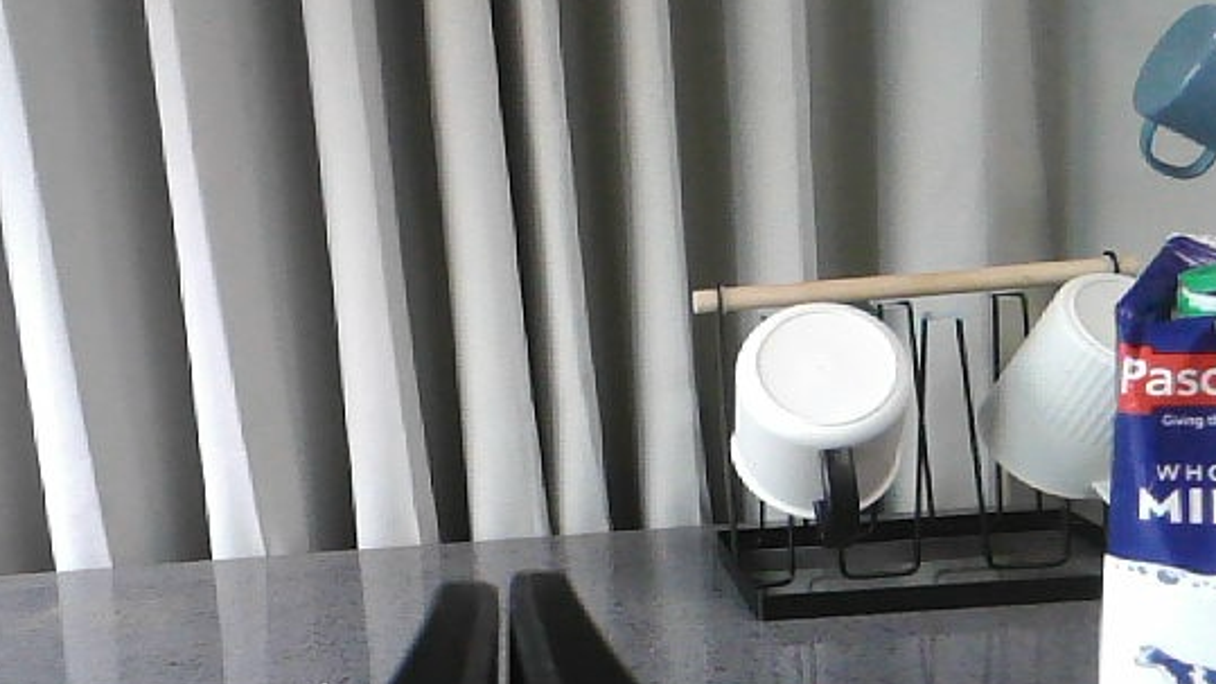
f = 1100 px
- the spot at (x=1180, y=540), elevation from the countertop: 11.9 centimeters
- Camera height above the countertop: 22.4 centimeters
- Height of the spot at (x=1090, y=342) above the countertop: 14.4 centimeters
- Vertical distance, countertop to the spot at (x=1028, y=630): 0.0 centimeters
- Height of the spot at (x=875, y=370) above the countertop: 13.7 centimeters
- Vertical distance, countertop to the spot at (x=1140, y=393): 16.1 centimeters
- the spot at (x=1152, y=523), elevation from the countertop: 12.3 centimeters
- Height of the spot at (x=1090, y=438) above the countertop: 9.2 centimeters
